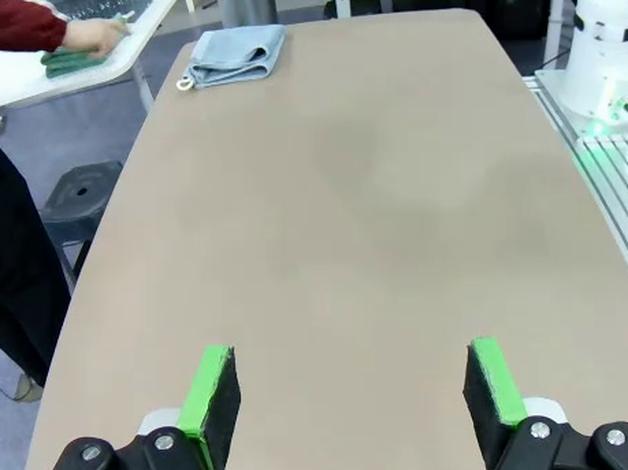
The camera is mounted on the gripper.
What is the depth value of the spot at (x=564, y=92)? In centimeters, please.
Approximately 84 cm
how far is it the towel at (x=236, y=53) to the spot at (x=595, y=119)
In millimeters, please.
Approximately 660 mm
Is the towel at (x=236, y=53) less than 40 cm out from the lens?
No
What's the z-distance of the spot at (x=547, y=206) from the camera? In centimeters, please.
Approximately 51 cm
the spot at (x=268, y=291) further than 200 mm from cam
Yes
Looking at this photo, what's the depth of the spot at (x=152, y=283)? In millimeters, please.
Approximately 519 mm
